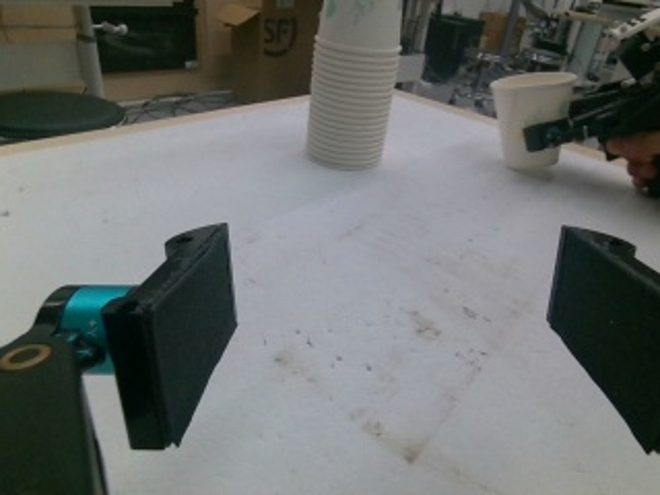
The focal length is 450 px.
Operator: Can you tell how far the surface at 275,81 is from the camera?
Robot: 262.5 cm.
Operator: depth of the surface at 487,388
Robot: 19.9 cm.
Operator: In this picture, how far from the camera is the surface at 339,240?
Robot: 29.6 cm.
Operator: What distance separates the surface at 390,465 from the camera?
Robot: 16.5 cm.
